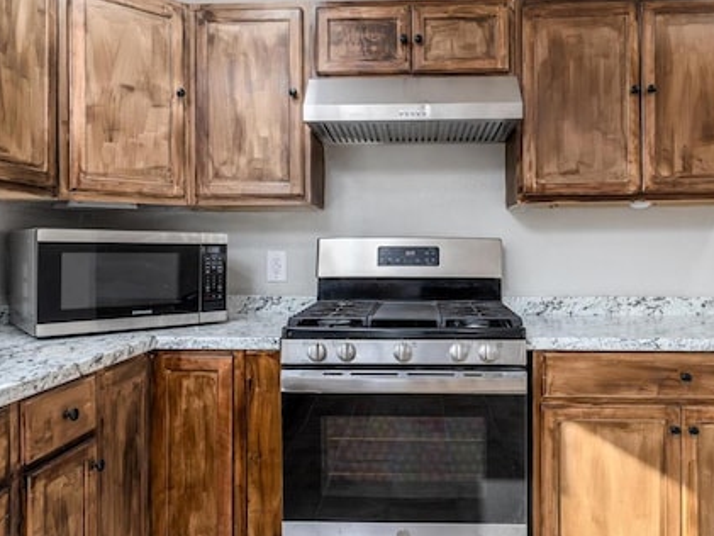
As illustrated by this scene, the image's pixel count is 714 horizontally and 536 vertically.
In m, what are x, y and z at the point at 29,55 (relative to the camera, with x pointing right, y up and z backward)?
(-1.00, 0.65, -1.95)

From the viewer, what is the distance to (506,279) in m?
2.53

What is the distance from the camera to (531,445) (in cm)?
193

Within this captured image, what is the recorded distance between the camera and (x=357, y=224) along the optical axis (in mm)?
2621

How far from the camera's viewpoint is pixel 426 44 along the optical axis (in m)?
2.23

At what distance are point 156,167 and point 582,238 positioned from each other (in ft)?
5.62

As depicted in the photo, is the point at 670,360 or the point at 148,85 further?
the point at 148,85

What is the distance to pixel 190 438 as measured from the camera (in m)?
2.03

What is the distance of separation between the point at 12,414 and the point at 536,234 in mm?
1955

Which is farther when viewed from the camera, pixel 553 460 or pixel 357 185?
pixel 357 185

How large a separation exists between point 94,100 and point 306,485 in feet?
4.82

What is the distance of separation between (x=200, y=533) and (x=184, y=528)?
6 cm

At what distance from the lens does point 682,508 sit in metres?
1.86

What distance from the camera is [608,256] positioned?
8.20ft

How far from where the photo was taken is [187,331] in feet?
7.08

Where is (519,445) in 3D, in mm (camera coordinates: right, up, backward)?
(516, -561, -1872)

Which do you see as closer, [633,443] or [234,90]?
[633,443]

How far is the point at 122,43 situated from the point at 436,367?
1.56 m

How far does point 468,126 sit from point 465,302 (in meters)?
0.69

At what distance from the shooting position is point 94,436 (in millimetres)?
1722

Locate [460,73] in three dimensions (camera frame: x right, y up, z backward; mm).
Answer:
(385, 716, -2226)
